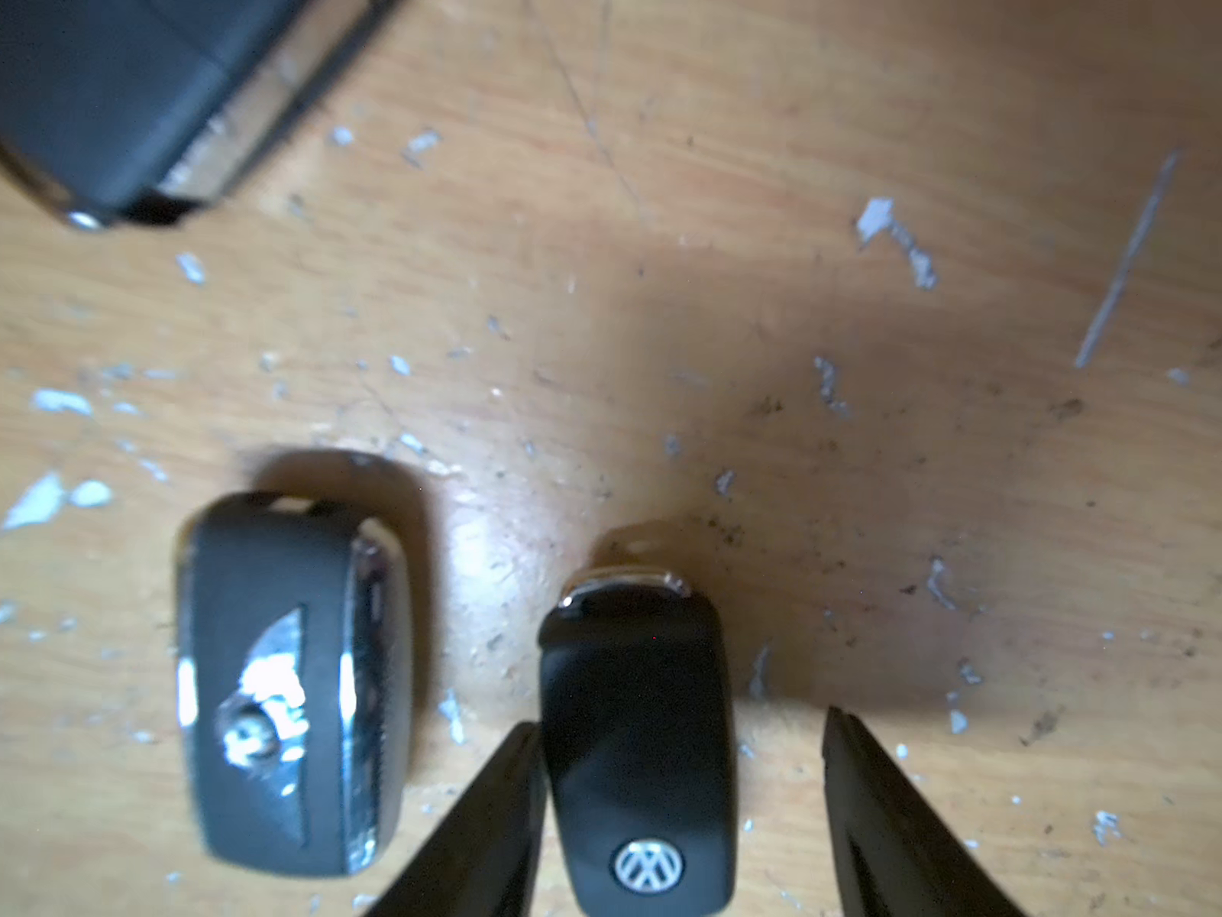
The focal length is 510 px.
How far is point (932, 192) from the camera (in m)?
0.079
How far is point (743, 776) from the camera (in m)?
0.109
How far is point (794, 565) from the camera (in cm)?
9.6
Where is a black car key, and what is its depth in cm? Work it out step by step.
Location: (635, 682)
Edge pixels: (544, 750), (731, 736)
Size in the image = sqrt((731 - 544)^2 + (750 - 736)^2) = 188 px
True size ≈ 3.2 cm
Depth = focal length * true size / size in the image = 510 * 3.2 / 188 = 8.7 cm
